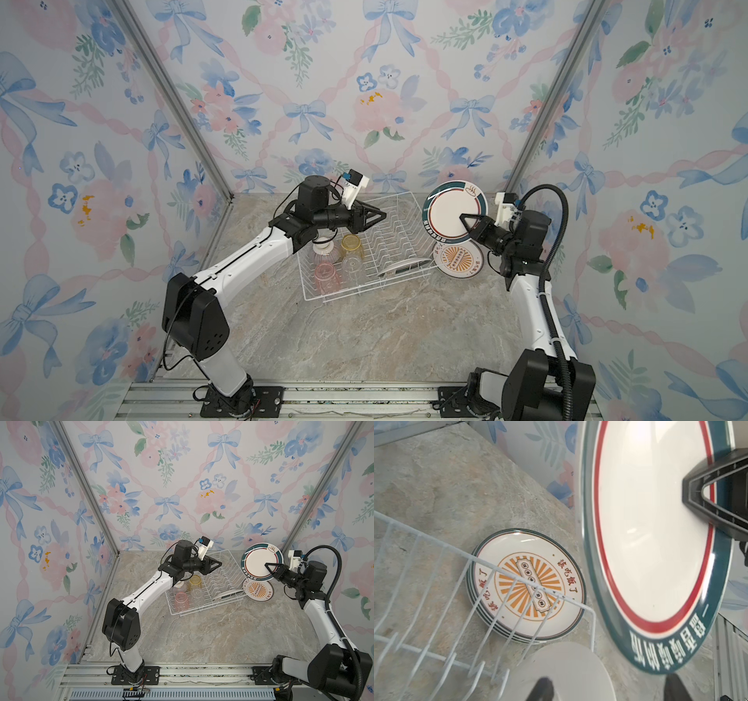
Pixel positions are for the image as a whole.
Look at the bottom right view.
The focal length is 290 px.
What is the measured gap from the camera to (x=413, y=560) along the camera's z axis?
1.379ft

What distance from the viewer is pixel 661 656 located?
151 mm

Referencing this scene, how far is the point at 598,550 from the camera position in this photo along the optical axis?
0.383 feet

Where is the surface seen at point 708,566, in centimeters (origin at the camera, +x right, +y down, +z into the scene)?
(10.6, 0.3, 20.1)

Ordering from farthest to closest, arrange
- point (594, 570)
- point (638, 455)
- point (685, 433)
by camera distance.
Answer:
1. point (685, 433)
2. point (638, 455)
3. point (594, 570)

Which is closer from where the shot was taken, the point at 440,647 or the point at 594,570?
the point at 594,570

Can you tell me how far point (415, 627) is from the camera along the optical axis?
1.236 ft

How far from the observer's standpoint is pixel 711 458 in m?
0.19

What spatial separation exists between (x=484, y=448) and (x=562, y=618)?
1.249ft

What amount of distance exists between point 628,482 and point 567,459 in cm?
53.2

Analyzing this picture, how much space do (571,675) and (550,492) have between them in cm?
50.2

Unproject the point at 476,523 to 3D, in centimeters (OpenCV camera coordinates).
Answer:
(-13.4, -6.1, 50.2)

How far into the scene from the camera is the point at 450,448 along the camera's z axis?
57.2cm

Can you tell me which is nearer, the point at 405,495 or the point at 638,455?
the point at 638,455

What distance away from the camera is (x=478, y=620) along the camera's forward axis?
41.5 centimetres

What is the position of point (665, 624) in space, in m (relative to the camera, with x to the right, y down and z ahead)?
(0.061, 0.033, 0.167)

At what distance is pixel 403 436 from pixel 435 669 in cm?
38.9

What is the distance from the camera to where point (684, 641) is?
17.2cm

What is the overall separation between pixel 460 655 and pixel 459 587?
8.7 centimetres

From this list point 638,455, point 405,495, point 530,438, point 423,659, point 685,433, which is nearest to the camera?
point 638,455

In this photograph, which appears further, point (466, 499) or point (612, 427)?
point (466, 499)

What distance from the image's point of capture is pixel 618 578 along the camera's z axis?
142 mm

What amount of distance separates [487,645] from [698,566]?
0.955ft
